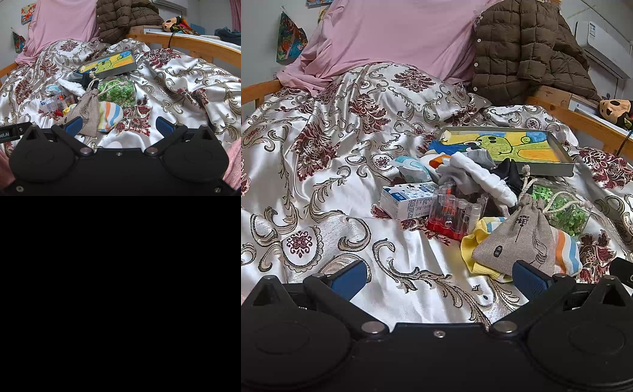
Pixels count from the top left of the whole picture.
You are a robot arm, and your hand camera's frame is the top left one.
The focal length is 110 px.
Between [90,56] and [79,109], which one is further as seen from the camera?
[90,56]

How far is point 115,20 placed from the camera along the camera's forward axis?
86.9 cm

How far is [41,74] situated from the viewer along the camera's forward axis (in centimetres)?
55.8

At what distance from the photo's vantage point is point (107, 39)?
943 millimetres

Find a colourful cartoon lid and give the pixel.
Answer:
(108, 64)

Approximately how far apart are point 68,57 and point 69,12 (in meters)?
0.771

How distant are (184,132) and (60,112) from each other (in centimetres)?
26.6

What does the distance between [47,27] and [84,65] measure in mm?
860

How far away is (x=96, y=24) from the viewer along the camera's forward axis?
1122 millimetres

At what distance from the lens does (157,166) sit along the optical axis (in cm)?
4.5

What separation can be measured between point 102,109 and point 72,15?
1.307m

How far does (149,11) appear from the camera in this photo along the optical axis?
30.90 inches

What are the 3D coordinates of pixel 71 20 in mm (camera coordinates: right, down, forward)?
(-554, -831, 980)

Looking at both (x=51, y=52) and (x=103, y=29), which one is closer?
(x=51, y=52)

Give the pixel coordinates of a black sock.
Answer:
[87,81]

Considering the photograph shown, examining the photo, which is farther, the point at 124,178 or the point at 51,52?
the point at 51,52

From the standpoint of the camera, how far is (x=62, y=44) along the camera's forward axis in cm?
77.7

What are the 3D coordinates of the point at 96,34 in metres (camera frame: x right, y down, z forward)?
(-0.281, -0.706, 1.180)

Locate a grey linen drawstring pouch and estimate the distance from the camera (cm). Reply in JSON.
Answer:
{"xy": [89, 111], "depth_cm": 18.8}

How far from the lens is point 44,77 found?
1.819 ft
